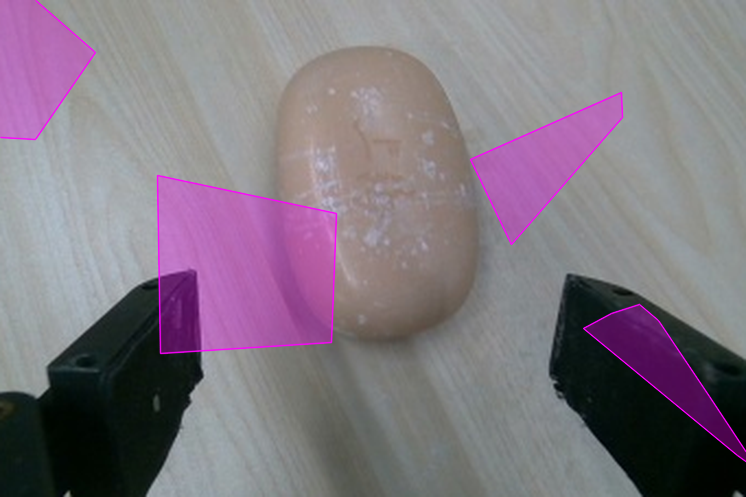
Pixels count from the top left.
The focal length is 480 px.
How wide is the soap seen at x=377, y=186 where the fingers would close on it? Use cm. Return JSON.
{"answer_cm": 5.8}
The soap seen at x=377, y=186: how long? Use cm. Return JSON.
{"answer_cm": 9.1}
